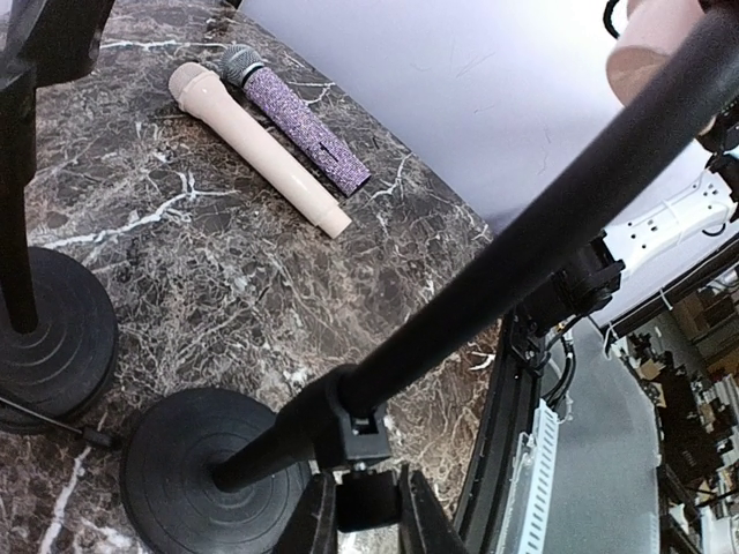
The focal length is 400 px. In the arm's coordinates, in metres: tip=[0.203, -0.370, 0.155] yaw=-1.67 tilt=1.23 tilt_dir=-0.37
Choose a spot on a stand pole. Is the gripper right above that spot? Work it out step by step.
Stand pole: at (591, 178)
Going straight down, the gripper lands at: (220, 516)
Error right in the image ~ -0.018 m (measured in the arm's xy plane; from this camera angle, the point appears right of the landing spot)
Error up in the image ~ 0.025 m
Image right, in the arm's axes = (cos(yaw), sin(yaw)) = (cos(-1.67), sin(-1.67)) = (-0.099, -0.995)
Image up, in the arm's axes = (-sin(yaw), cos(yaw)) = (0.995, -0.099)
Move = error right * image right + error up * image up = -0.018 * (-0.099, -0.995) + 0.025 * (0.995, -0.099) = (0.027, 0.015) m
Goal = tip + move = (0.203, -0.370) + (0.027, 0.015) = (0.230, -0.355) m
Distance to move = sqrt(0.027**2 + 0.015**2) = 0.031 m
Lined up (within 0.02 m)? 0.031 >= 0.02, so no
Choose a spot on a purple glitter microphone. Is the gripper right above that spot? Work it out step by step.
Purple glitter microphone: at (243, 66)
Going straight down, the gripper lands at: (220, 516)
Error right in the image ~ -0.091 m (measured in the arm's xy plane; from this camera angle, the point appears right of the landing spot)
Error up in the image ~ 0.422 m
Image right, in the arm's axes = (cos(yaw), sin(yaw)) = (cos(-1.67), sin(-1.67)) = (-0.099, -0.995)
Image up, in the arm's axes = (-sin(yaw), cos(yaw)) = (0.995, -0.099)
Move = error right * image right + error up * image up = -0.091 * (-0.099, -0.995) + 0.422 * (0.995, -0.099) = (0.429, 0.049) m
Goal = tip + move = (0.203, -0.370) + (0.429, 0.049) = (0.632, -0.321) m
Distance to move = sqrt(0.429**2 + 0.049**2) = 0.432 m
Lined up (within 0.02 m)? 0.432 >= 0.02, so no
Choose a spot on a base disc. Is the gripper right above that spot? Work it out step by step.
Base disc: at (58, 368)
Going straight down, the gripper lands at: (220, 516)
Error right in the image ~ -0.101 m
Error up in the image ~ 0.050 m
Image right, in the arm's axes = (cos(yaw), sin(yaw)) = (cos(-1.67), sin(-1.67)) = (-0.099, -0.995)
Image up, in the arm's axes = (-sin(yaw), cos(yaw)) = (0.995, -0.099)
Move = error right * image right + error up * image up = -0.101 * (-0.099, -0.995) + 0.050 * (0.995, -0.099) = (0.060, 0.096) m
Goal = tip + move = (0.203, -0.370) + (0.060, 0.096) = (0.263, -0.274) m
Distance to move = sqrt(0.060**2 + 0.096**2) = 0.113 m
Lined up (within 0.02 m)? 0.113 >= 0.02, so no
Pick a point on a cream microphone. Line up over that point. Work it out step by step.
Cream microphone: at (199, 91)
Going straight down, the gripper lands at: (220, 516)
Error right in the image ~ -0.112 m
Error up in the image ~ 0.326 m
Image right, in the arm's axes = (cos(yaw), sin(yaw)) = (cos(-1.67), sin(-1.67)) = (-0.099, -0.995)
Image up, in the arm's axes = (-sin(yaw), cos(yaw)) = (0.995, -0.099)
Move = error right * image right + error up * image up = -0.112 * (-0.099, -0.995) + 0.326 * (0.995, -0.099) = (0.335, 0.079) m
Goal = tip + move = (0.203, -0.370) + (0.335, 0.079) = (0.538, -0.291) m
Distance to move = sqrt(0.335**2 + 0.079**2) = 0.344 m
Lined up before the move (within 0.02 m)? 0.344 >= 0.02, so no
